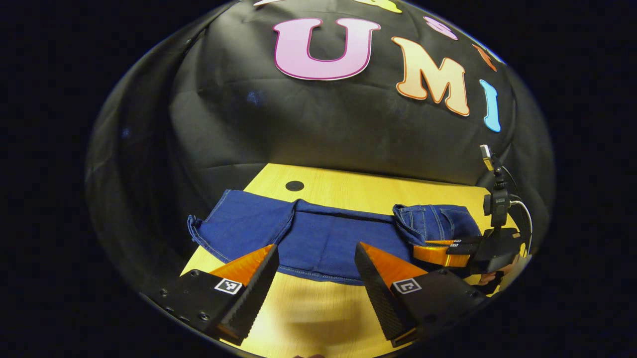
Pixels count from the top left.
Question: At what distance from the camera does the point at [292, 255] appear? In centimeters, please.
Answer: Somewhere near 24.7 centimeters.

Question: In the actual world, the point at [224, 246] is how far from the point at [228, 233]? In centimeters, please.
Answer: The distance is about 3.7 centimeters.

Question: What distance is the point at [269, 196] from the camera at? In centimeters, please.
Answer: 41.6 centimeters, roughly.

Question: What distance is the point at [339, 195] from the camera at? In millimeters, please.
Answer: Estimated at 438 millimeters.

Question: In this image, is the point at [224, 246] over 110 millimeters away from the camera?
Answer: Yep

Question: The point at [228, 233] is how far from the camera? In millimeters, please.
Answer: Maybe 275 millimeters.

